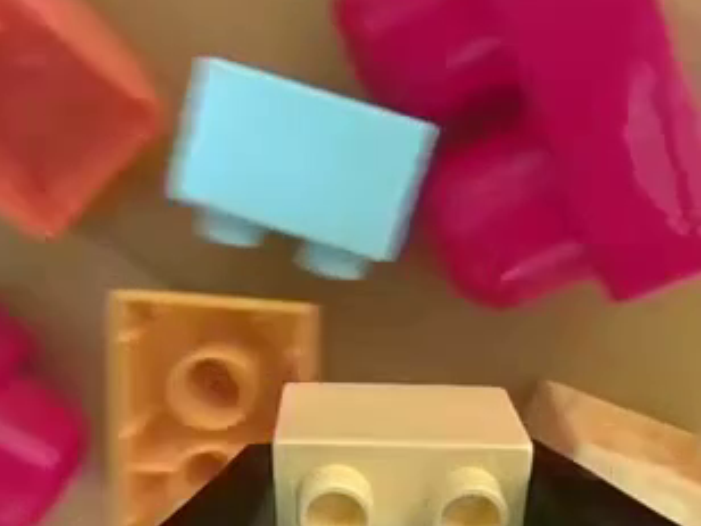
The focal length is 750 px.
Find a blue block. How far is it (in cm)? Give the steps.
Location: (299, 160)
Endpoints: (181, 139), (409, 209)
Size in pixels = sqrt((409 - 181)**2 + (209 - 139)**2) = 239 px
Actual size ~ 3.2 cm
Depth = focal length * actual size / size in pixels = 750 * 3.2 / 239 = 10.0 cm
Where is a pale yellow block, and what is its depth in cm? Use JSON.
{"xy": [406, 456], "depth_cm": 8.9}
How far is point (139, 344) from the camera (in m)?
0.119
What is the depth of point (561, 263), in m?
0.107
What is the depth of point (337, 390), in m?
0.103
